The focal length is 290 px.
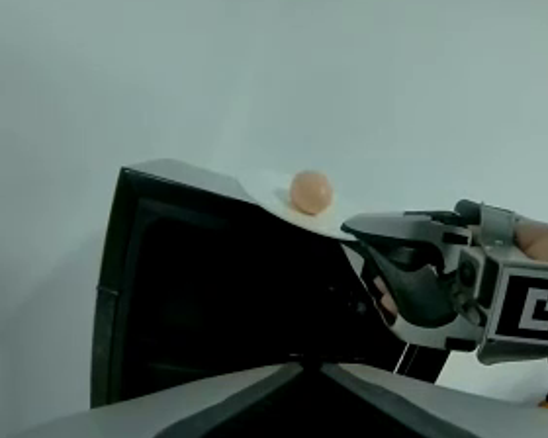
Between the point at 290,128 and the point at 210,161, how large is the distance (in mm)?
274

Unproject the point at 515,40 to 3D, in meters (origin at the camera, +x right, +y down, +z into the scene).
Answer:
(0.836, -0.648, 0.744)

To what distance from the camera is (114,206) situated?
0.236 m

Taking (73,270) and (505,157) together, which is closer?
(73,270)

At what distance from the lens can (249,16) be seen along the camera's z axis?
87.2 centimetres

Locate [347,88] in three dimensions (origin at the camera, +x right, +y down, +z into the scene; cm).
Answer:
(22.2, -40.8, 85.5)

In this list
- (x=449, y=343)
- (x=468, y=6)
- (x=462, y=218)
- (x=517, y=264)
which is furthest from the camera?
(x=468, y=6)

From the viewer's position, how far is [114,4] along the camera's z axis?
50.0cm

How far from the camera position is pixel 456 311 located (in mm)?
185

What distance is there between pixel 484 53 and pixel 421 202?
57.3 cm

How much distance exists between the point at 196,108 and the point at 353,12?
596 mm

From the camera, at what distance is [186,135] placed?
882 millimetres

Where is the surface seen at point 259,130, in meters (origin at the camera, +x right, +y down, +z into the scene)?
(-0.049, -0.279, 0.907)

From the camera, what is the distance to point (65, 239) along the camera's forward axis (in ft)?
1.998

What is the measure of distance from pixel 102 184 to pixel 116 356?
0.521 meters

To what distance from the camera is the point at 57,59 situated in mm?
455

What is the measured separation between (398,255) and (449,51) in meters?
0.925

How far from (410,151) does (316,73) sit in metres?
0.385

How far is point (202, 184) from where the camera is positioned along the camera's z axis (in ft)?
0.929

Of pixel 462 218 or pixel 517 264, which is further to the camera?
pixel 462 218

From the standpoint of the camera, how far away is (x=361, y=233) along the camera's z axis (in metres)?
0.251

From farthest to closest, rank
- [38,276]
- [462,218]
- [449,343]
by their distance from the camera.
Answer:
[38,276], [462,218], [449,343]

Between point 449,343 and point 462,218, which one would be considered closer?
point 449,343
